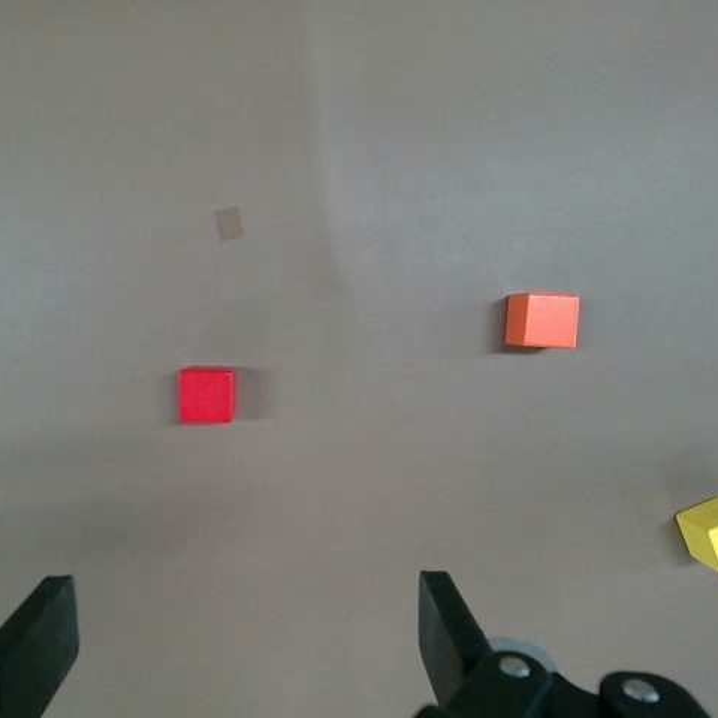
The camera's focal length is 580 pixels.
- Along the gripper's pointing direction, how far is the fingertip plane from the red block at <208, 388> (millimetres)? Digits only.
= 373
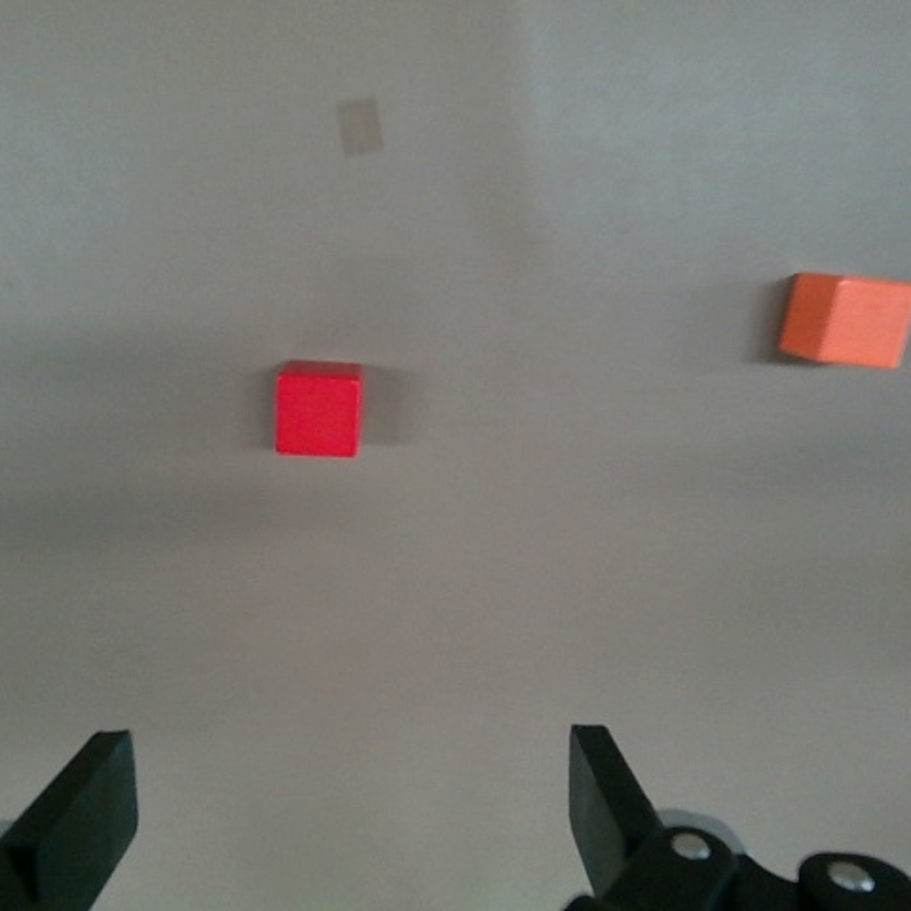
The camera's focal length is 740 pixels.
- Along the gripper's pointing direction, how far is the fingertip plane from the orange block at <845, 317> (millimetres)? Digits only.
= 270
